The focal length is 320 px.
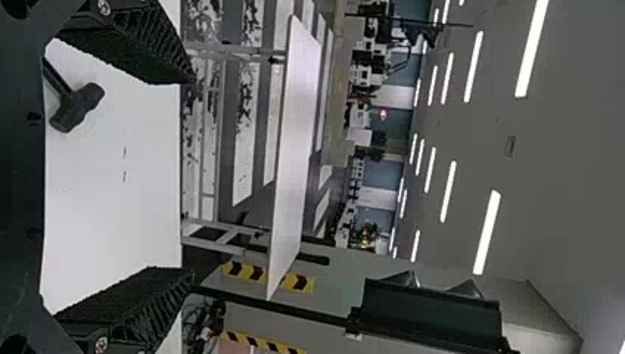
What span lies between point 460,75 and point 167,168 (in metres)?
7.37

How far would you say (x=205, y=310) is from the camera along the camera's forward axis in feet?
8.06

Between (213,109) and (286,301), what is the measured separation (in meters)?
1.61

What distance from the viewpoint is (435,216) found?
22.893ft

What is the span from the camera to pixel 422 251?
762.4 centimetres

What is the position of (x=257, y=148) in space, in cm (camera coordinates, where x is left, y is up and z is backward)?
(53.4, 26.4, -308.6)

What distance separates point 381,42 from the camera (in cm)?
927.8

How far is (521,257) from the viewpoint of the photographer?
318.7cm

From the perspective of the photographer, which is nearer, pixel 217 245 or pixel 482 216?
pixel 217 245

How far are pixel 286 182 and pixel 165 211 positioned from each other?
2.785 feet

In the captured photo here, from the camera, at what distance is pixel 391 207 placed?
41.567ft

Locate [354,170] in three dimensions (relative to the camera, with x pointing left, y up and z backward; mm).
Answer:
(-1669, 210, -12789)

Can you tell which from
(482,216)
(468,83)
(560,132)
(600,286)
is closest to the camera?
(600,286)

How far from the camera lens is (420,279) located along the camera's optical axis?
2990mm

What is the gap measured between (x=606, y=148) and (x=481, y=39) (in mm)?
4140

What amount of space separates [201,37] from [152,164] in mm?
1626

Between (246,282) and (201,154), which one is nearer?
(201,154)

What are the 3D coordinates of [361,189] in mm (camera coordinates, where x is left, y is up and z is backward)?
(-1984, -561, -12921)

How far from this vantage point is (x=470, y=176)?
16.840ft

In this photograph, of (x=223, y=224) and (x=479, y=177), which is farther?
(x=479, y=177)

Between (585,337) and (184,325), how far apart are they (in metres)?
2.78

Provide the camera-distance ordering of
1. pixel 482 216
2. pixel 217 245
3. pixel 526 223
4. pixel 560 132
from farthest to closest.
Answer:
pixel 482 216 > pixel 526 223 > pixel 560 132 > pixel 217 245

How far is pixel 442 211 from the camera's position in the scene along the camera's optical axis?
636.0 centimetres
